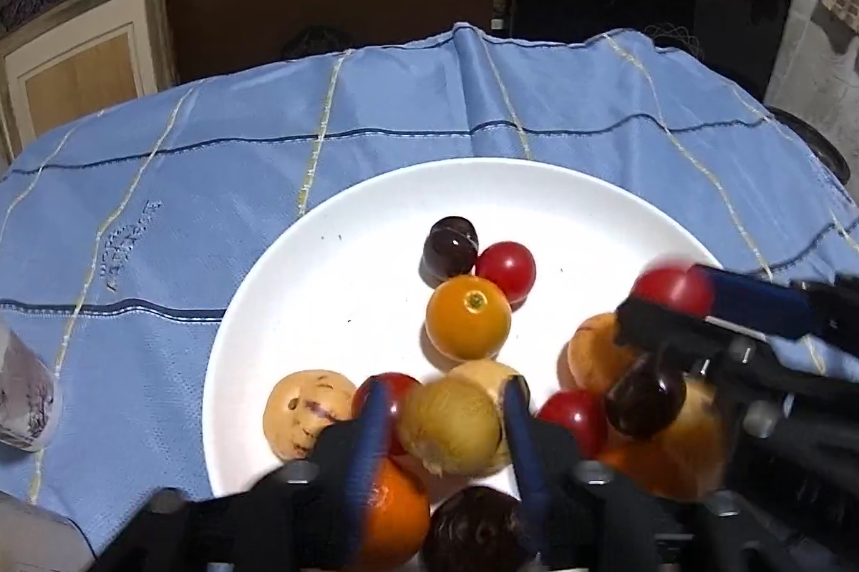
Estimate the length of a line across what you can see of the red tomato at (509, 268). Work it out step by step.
Real span ~ 2.8 cm
Endpoints: (486, 248), (531, 287)
Span in the image = sqrt((531 - 486)**2 + (287 - 248)**2) = 60 px
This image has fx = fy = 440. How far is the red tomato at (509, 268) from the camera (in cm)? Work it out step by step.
Distance = focal length * real span / span in the image = 440 * 2.8 / 60 = 20.5 cm
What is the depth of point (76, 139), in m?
0.33
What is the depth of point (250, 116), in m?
0.33
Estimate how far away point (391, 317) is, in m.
0.21
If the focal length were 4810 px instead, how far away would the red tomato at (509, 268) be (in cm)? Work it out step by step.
Distance = focal length * real span / span in the image = 4810 * 2.8 / 60 = 224.5 cm
